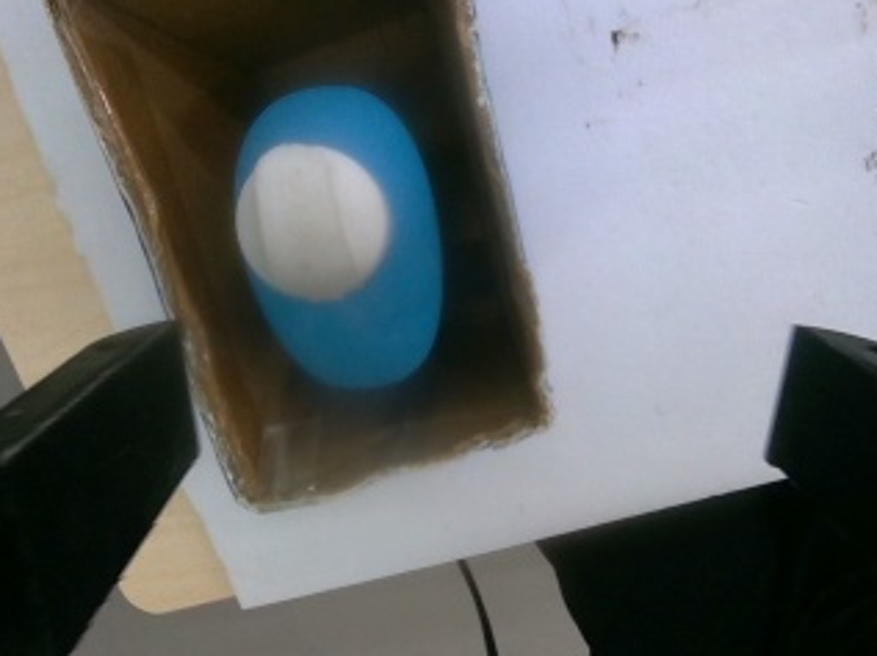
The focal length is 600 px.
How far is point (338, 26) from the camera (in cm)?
27.2
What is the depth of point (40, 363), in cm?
36.8
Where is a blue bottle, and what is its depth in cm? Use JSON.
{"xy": [344, 242], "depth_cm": 12.4}
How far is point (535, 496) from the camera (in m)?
0.349
